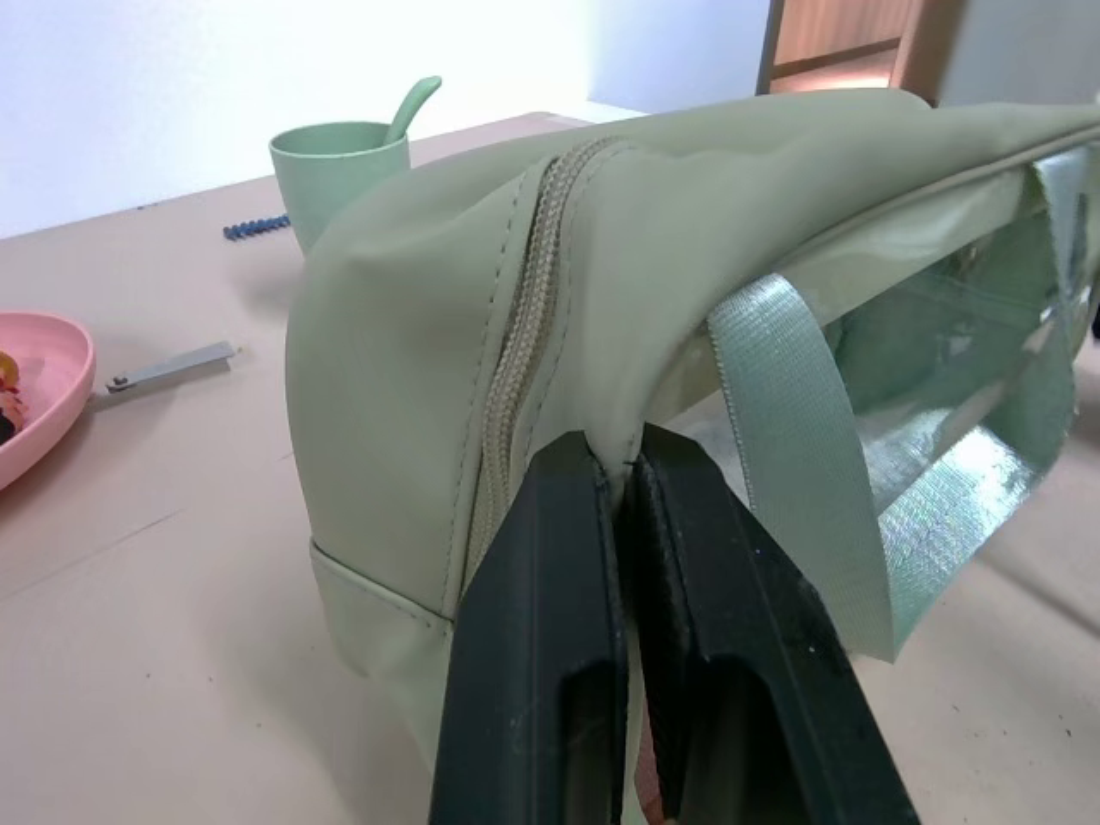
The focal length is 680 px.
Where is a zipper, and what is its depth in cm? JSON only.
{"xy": [537, 293], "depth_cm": 10.8}
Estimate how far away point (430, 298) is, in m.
0.121
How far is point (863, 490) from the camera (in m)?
0.111
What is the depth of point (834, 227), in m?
0.109
